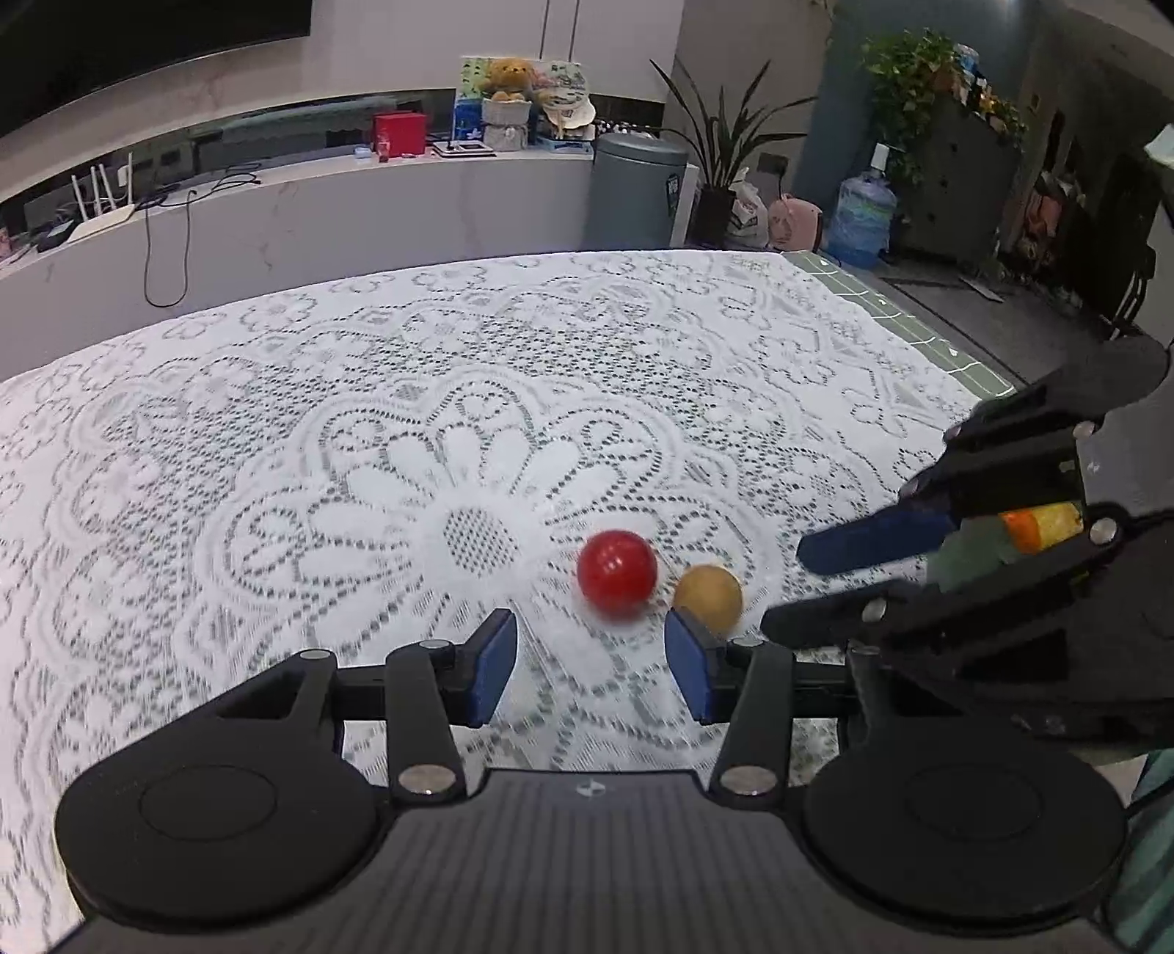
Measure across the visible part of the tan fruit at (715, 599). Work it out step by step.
Real size ≈ 2.8 cm
Opposite edges: (681, 574), (741, 618)
Size in the image = √((741 − 681)² + (618 − 574)²) = 74 px
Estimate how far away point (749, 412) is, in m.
0.314
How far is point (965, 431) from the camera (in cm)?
14.5
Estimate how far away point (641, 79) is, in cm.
147.6
